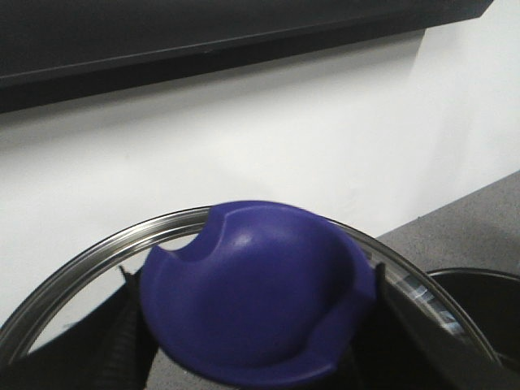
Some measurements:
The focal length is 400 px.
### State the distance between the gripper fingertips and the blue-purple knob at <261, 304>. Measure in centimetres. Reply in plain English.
The blue-purple knob at <261, 304> is 1.0 cm away.

